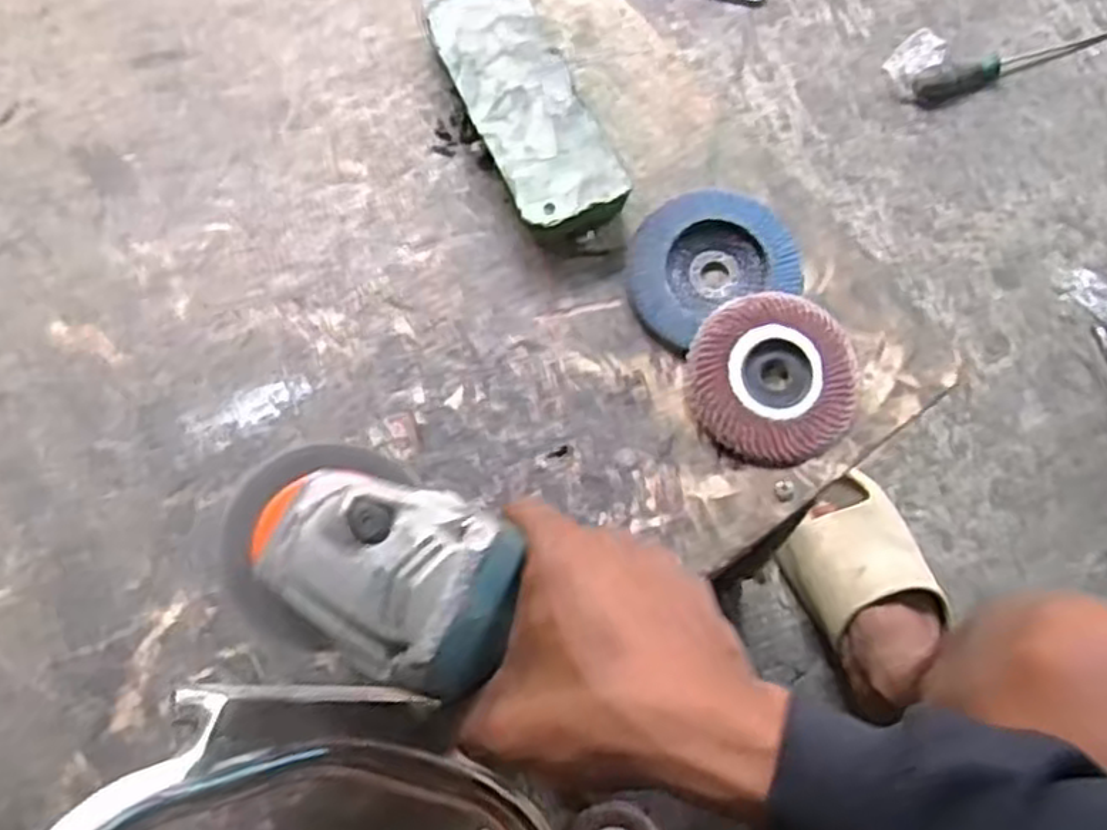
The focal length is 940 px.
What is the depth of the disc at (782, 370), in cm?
49.1
